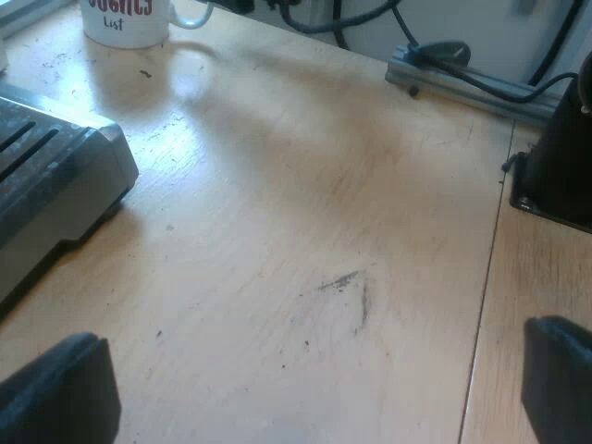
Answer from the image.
What's the distance between the surface at (345, 67) and the white mug at (124, 22)? Use cm.

21.4

Does the camera see the surface at (203, 316) from a shorter distance than the white mug at (124, 22)?

yes

Of the surface at (275, 388) and the surface at (345, 67), is the latter farther from the camera?

yes

How long would a straight line from the surface at (150, 281) to the surface at (309, 133) be? Use cm.

20.4

how far is the surface at (275, 388) from the surface at (551, 197) in real life
Use cm.

27.1

